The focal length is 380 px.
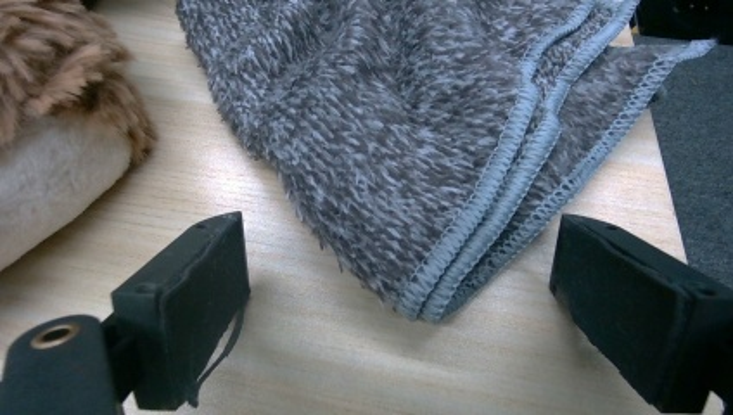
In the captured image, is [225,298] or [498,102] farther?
[498,102]

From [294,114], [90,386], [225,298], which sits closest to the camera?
[90,386]

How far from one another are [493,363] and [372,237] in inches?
1.72

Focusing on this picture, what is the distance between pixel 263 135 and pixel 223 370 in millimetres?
61

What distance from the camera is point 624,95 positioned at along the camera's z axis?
0.114 m

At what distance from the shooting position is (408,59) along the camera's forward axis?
0.375ft

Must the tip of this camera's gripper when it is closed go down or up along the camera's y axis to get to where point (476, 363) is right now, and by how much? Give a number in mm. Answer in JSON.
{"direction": "down", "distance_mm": 32}

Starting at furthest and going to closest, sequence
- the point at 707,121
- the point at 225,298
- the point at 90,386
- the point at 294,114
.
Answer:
the point at 707,121, the point at 294,114, the point at 225,298, the point at 90,386

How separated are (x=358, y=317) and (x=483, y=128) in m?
0.059

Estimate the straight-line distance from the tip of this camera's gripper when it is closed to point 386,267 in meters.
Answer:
0.028

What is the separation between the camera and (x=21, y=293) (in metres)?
0.102

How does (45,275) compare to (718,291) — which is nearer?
(718,291)

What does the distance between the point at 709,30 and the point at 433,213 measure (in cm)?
147.2

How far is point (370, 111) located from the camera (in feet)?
0.331

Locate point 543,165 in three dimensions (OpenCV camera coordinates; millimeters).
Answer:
(48, -11, 101)

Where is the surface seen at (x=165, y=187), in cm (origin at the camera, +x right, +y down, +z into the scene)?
(-6.3, -0.6, 11.7)

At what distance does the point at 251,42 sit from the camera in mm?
122

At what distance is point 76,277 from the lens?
104mm

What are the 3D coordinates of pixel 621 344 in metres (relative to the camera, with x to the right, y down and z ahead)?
(0.046, 0.025, 0.068)

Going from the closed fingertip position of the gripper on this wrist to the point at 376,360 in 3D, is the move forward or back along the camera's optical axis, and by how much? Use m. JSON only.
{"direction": "back", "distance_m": 0.019}

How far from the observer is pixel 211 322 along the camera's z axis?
0.236ft

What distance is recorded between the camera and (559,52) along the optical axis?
12.7 cm

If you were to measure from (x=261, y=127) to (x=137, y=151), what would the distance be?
0.044 metres

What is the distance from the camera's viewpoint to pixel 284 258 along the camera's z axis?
0.106 metres

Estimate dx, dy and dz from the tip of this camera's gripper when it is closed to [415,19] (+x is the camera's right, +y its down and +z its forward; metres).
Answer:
(0.006, -0.064, 0.002)

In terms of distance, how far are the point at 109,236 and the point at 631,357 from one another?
131 millimetres

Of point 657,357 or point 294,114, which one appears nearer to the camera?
point 657,357
